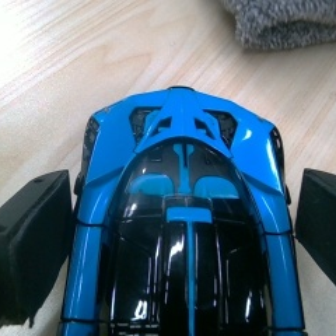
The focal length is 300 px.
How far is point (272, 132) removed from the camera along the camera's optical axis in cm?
9.5

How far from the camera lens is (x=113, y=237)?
7.5 centimetres

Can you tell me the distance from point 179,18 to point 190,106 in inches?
3.86

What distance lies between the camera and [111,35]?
0.161 m

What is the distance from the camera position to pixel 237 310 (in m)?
0.068

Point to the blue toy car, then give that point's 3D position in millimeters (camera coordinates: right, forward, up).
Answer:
(184, 203), at (4, 78, -9)

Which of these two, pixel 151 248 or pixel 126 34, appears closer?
pixel 151 248

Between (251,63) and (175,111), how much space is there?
8.3cm

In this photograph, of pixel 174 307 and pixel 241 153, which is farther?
pixel 241 153

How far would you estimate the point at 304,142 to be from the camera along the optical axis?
0.453 ft

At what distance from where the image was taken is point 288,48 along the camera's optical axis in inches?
6.50

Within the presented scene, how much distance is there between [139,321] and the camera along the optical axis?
0.214ft

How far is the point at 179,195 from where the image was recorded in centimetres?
8.1

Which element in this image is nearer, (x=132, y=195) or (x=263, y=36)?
(x=132, y=195)

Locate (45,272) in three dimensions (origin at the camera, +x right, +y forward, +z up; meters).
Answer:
(-0.029, 0.071, -0.025)

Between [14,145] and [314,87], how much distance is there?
144mm

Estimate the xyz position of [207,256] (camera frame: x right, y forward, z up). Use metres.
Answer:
(0.009, 0.072, -0.021)
